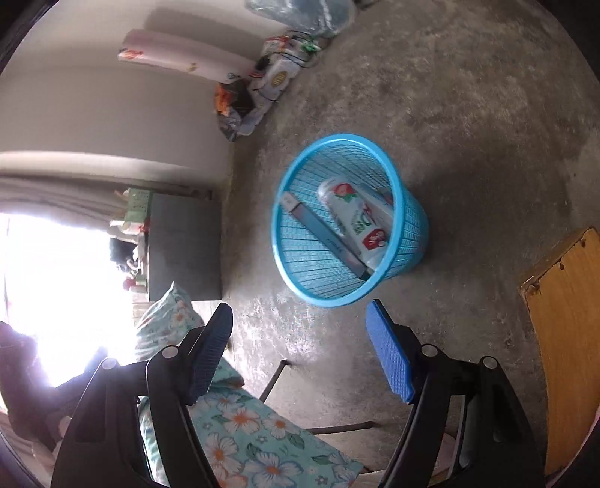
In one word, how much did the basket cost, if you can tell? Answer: Unknown
I need to know: is the surface at <219, 86> over 0.4 m from the camera? Answer: Yep
Find the distance between the surface at <122, 320> and the long blue-grey box at <323, 229>. Answer: Approximately 2.459 m
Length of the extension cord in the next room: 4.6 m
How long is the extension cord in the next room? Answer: 4.6 m
Depth reading at the long blue-grey box at <323, 229>? Answer: Approximately 0.326 m
I need the actual distance from the surface at <254, 342> to the surface at <200, 98>, not the on-screen one. Answer: Approximately 1.335 m
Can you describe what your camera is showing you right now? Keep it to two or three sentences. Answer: My two gripper fingers with blue pads are open above a bare concrete floor, where a blue plastic basket holds a long greyish item and a clear package with red and green printing. Floral fabric lies near a bright window on the left, and a wooden panel stands at the right edge. Along the wall at the top there are some bags and a pink roll.
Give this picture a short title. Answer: Gripper over a blue basket
